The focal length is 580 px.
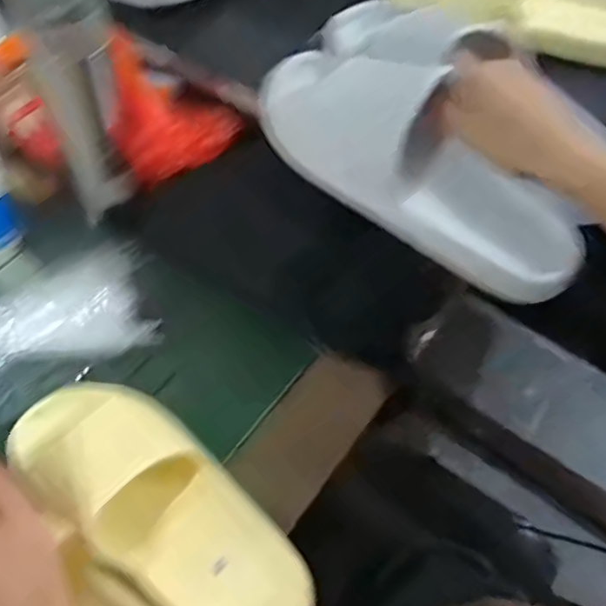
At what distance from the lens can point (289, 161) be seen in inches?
18.72

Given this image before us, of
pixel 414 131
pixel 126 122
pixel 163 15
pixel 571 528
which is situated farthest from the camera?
pixel 571 528

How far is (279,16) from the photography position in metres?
0.662

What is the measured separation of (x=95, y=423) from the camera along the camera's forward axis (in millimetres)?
431

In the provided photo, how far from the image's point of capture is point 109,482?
396mm

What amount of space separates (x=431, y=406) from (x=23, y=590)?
0.966 m

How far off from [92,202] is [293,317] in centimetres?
21.9

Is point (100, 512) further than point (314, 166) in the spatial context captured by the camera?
No

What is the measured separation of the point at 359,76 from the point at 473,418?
2.915ft

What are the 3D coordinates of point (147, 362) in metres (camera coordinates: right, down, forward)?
(-0.143, 0.055, 0.521)

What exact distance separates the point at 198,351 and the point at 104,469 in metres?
0.150

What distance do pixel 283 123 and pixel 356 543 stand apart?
0.377 meters

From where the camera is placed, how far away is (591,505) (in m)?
1.128

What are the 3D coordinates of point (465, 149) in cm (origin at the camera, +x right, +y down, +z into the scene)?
(12.3, -11.7, 45.8)

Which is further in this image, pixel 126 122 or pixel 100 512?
pixel 126 122

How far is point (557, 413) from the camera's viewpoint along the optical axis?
1418 mm

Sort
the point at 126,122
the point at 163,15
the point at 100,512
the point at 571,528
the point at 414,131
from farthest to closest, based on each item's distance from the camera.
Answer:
the point at 571,528
the point at 163,15
the point at 126,122
the point at 414,131
the point at 100,512

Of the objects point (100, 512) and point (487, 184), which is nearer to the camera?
point (100, 512)

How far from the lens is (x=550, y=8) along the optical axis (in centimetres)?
60.5

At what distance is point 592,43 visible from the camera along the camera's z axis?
1.928 feet

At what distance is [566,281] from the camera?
0.425 m

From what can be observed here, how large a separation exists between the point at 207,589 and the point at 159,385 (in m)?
0.194

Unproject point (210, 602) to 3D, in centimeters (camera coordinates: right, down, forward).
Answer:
(-6.2, 20.1, 37.6)
